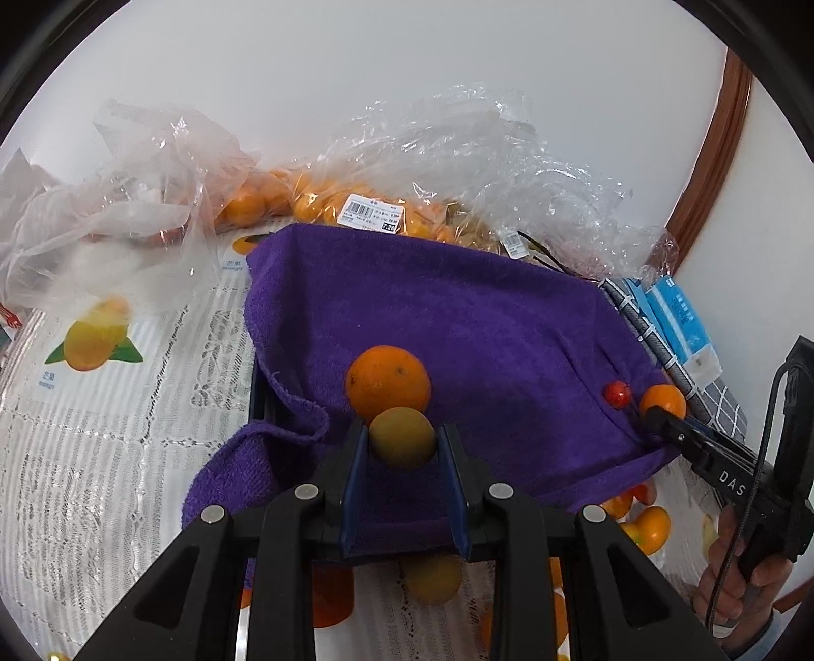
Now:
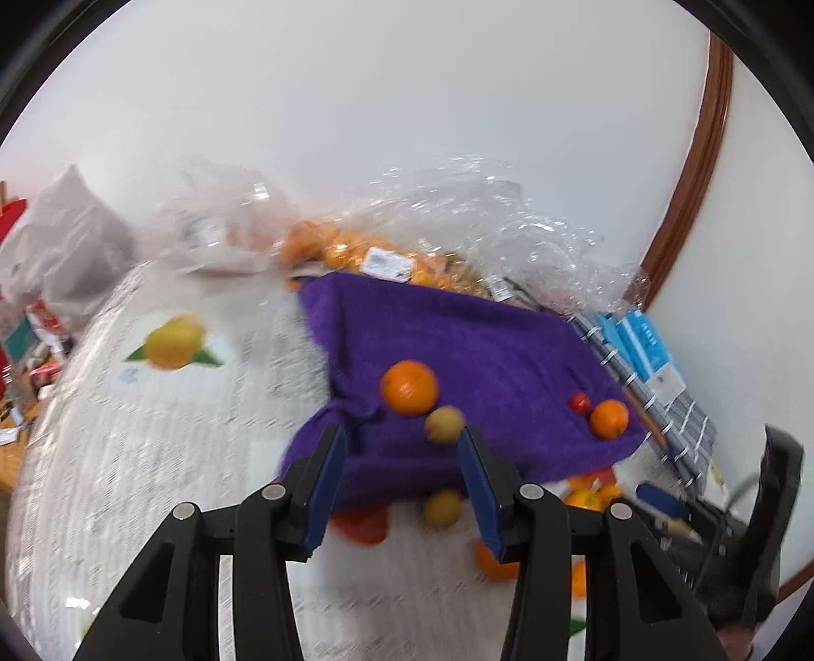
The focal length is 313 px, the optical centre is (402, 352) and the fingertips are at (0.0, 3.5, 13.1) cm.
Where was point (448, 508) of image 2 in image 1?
[443, 583]
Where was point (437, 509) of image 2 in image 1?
[427, 584]
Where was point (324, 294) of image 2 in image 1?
[273, 253]
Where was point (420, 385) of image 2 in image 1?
[402, 381]
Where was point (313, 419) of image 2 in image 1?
[224, 452]
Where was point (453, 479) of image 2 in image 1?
[445, 537]
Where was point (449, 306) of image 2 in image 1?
[451, 265]
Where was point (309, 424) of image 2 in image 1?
[217, 460]
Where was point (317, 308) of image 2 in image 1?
[262, 274]
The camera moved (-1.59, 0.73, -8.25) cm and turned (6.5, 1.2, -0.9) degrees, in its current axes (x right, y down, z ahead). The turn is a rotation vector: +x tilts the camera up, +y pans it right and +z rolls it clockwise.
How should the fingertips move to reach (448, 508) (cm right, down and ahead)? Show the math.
Same point in image 1: (443, 583)
Lens distortion: too large to triangulate
Depth by eye ~ 17.0 cm
Right of the camera ~ 2.8 cm
Down from the camera ~ 9.3 cm
From the fingertips = (right, down, depth) - fingertips = (2.8, 9.3, 17.0) - (0.0, 3.5, 13.1) = (2.8, 5.8, 3.9) cm
If I closed now, would that point be between the fingertips? no
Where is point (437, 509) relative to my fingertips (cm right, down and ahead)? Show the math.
Same point in image 1: (427, 584)
Lens distortion: too large to triangulate
Depth by eye ~ 16.9 cm
Right of the camera ~ 2.1 cm
Down from the camera ~ 9.3 cm
From the fingertips = (right, down, depth) - fingertips = (2.1, 9.3, 16.9) - (0.0, 3.5, 13.1) = (2.1, 5.8, 3.8) cm
If I closed now, would that point be between the fingertips? no
